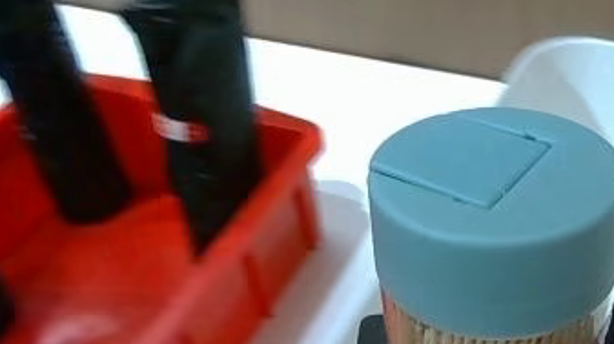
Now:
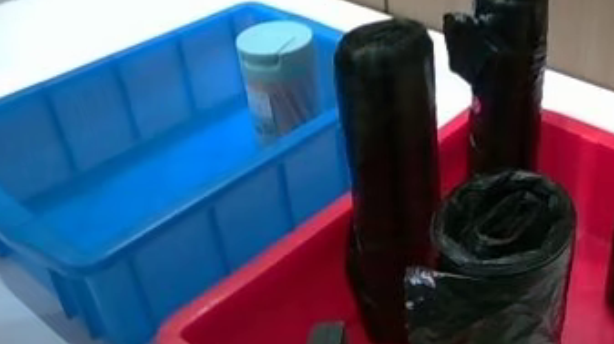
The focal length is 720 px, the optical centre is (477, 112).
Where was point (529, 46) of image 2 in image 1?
[36, 11]
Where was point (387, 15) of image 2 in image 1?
out of view
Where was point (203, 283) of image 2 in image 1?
out of view
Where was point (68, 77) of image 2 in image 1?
out of view
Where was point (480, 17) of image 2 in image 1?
out of view
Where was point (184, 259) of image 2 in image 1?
out of view
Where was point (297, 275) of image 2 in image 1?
out of view
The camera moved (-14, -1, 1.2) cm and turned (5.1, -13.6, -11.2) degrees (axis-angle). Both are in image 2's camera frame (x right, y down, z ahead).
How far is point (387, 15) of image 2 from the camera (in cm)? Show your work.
In image 1: out of view, so can't triangulate
Estimated depth: about 69.2 cm
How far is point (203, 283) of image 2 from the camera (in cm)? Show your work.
In image 1: out of view, so can't triangulate
Estimated depth: about 37.6 cm
